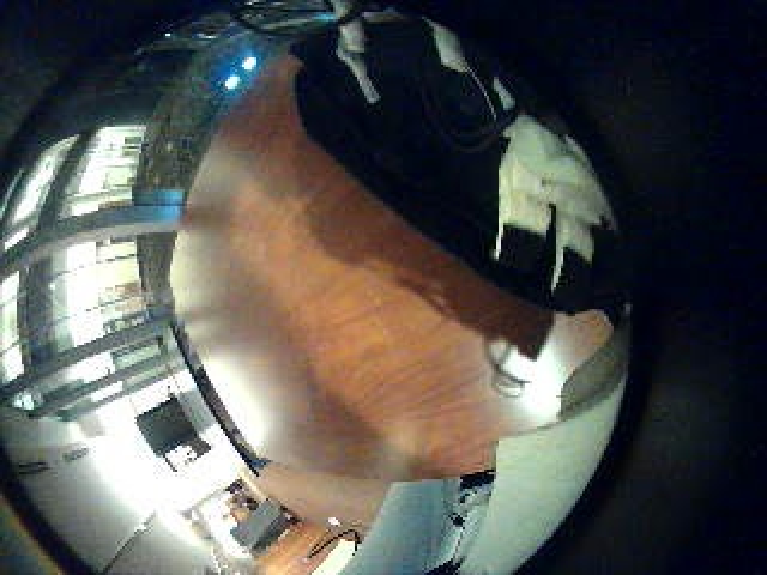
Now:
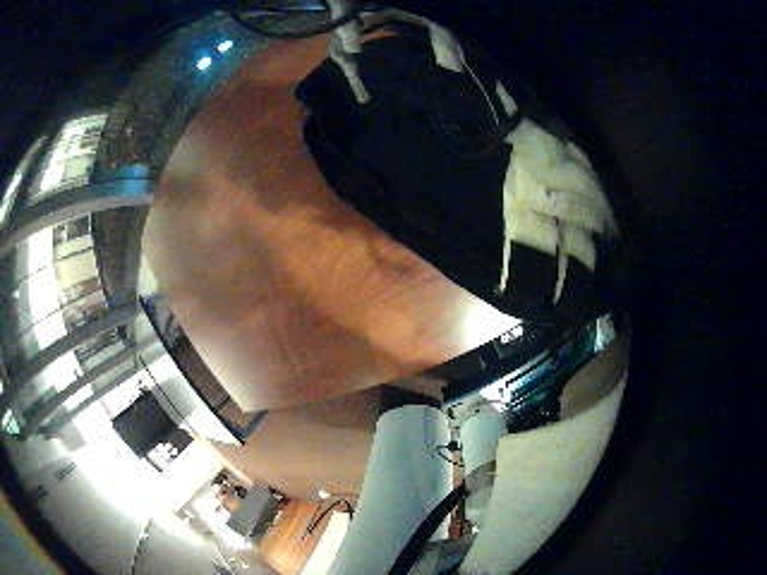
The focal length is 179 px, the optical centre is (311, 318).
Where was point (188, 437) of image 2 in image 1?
[206, 445]
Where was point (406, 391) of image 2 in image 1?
hidden
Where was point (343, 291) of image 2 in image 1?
[361, 399]
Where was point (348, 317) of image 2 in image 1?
[364, 424]
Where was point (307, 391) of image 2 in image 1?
[317, 466]
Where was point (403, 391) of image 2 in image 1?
hidden
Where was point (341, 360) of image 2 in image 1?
[352, 455]
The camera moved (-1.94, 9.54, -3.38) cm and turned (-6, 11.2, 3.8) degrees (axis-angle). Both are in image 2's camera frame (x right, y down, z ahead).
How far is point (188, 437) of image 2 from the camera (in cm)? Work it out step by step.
Same point in image 1: (206, 445)
Lens distortion: too large to triangulate
Depth ~ 424.7 cm
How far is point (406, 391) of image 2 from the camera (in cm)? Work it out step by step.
Same point in image 1: hidden, so can't triangulate
Depth ~ 106.3 cm
